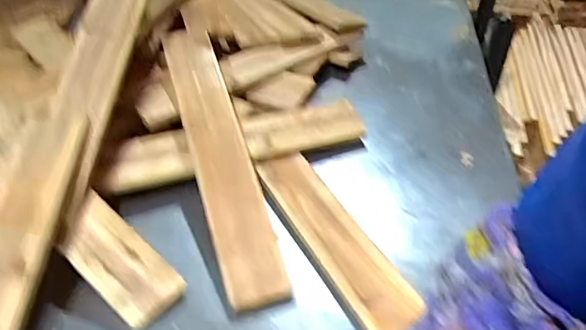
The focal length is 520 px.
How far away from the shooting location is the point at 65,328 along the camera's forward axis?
0.589 meters

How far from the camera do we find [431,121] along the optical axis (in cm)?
88.2

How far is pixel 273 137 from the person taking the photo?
2.638 feet

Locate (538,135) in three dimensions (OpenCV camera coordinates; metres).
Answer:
(0.454, -0.055, 0.953)

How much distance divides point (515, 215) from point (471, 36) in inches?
35.85

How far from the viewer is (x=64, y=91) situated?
0.687 metres

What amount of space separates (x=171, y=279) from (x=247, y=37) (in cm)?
51.2

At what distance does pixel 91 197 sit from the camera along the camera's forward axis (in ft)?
2.088

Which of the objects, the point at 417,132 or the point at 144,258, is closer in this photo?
the point at 144,258

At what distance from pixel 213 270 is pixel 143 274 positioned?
85 mm

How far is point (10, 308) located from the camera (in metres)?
0.518

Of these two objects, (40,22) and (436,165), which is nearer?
(436,165)

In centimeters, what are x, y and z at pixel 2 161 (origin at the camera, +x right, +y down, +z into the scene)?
(-36.4, -0.5, 64.6)

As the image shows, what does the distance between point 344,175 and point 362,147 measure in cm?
5.5

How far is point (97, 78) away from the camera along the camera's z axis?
691 millimetres

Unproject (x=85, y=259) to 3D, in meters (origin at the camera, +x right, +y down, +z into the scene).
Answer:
(-0.245, 0.112, 0.608)

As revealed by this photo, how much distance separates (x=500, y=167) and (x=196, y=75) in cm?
49.7

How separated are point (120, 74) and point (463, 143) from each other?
0.543 meters

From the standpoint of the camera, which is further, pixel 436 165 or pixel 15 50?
pixel 15 50

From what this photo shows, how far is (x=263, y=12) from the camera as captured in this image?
102.6 centimetres

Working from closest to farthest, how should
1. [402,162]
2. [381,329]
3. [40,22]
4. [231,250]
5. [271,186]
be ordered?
1. [381,329]
2. [231,250]
3. [271,186]
4. [402,162]
5. [40,22]

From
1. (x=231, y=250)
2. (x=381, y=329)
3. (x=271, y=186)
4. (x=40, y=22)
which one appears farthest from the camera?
(x=40, y=22)

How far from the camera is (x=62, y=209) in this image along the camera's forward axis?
61.1 cm
